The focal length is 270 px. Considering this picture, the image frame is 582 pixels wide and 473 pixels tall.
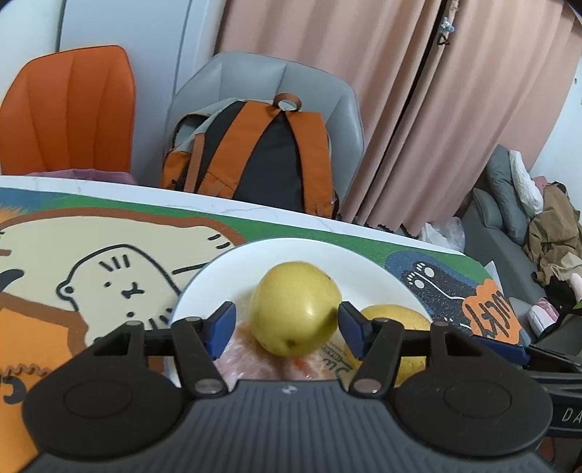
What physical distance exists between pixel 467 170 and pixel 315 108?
4.918 feet

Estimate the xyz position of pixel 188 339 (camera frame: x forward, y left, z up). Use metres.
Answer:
(0.082, 0.033, -0.032)

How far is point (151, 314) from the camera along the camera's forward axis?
7.41 inches

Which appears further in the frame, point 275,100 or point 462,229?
point 462,229

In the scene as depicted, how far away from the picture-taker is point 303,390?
0.058m

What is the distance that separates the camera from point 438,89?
1118 millimetres

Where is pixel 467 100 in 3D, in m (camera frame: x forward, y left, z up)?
(1.166, -1.047, 0.827)

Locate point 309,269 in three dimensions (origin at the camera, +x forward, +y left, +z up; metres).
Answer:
(0.177, -0.014, -0.018)

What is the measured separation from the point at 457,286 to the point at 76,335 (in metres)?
0.436

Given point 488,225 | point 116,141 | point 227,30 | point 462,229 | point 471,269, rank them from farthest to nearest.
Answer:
1. point 462,229
2. point 488,225
3. point 227,30
4. point 116,141
5. point 471,269

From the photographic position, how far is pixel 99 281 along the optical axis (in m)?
0.191

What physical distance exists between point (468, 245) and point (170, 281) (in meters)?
1.951

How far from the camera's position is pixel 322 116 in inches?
21.92

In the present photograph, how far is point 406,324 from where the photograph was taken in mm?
159

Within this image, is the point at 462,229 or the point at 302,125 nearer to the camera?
the point at 302,125

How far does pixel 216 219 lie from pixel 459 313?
1.041 ft

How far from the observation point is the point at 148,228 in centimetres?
25.4

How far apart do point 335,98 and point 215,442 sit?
68.7cm

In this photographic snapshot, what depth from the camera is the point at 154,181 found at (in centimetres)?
87.5

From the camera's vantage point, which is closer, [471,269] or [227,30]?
[471,269]

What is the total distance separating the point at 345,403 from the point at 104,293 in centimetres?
21.2

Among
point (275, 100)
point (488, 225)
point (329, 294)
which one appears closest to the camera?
point (329, 294)

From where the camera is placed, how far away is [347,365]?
0.193 m
